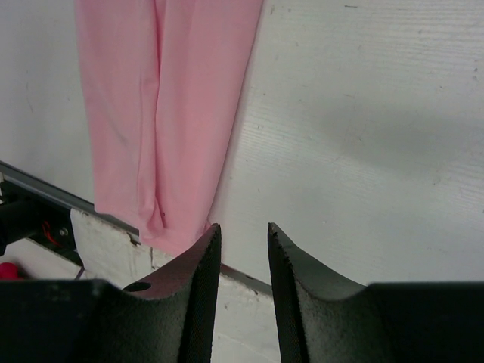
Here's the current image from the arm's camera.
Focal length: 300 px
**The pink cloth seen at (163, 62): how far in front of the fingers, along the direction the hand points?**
about 21 cm

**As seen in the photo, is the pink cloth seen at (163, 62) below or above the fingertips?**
above

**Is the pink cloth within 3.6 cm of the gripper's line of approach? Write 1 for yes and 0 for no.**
0

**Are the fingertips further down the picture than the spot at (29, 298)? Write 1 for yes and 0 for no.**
0

